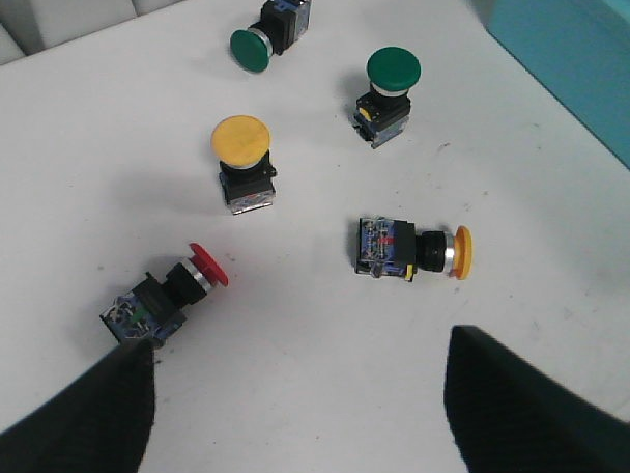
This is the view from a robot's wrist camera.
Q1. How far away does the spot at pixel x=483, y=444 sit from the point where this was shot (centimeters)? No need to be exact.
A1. Approx. 9 cm

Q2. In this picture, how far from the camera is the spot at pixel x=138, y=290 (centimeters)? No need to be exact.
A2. Approx. 32 cm

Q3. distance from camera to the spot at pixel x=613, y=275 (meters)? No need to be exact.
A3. Approx. 0.38 m

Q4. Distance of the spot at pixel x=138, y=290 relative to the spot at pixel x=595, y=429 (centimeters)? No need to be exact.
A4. Approx. 29 cm

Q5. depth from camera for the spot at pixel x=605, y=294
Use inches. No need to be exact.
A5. Approx. 15 in

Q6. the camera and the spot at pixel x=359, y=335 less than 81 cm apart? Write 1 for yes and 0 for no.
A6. 1

